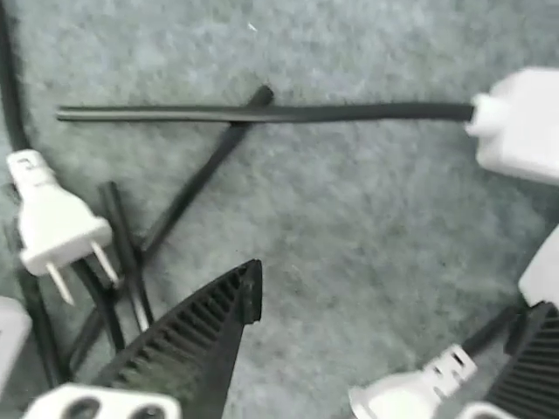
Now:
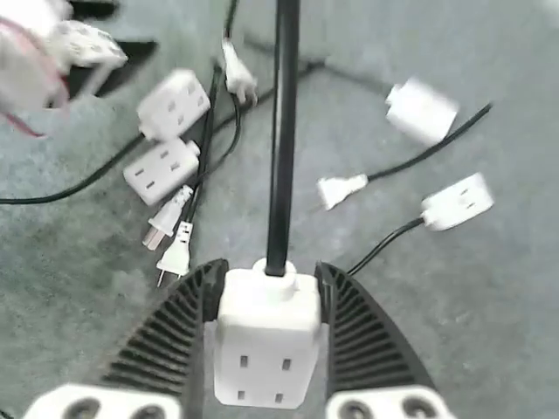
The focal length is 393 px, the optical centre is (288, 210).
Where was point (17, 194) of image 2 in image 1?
out of view
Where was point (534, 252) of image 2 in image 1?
out of view
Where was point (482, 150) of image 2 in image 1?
out of view
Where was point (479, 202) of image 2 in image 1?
out of view
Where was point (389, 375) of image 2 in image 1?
on the gripper
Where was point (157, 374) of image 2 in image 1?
on the gripper
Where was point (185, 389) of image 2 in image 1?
on the gripper
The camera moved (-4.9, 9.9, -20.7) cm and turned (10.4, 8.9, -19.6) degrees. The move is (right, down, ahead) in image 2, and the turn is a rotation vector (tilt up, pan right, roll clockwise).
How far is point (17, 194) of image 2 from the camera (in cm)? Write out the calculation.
Same point in image 1: out of view, so can't triangulate
Depth by eye ≈ 28.9 cm
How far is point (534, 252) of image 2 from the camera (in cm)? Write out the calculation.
Same point in image 1: out of view, so can't triangulate
Depth by eye ≈ 35.1 cm
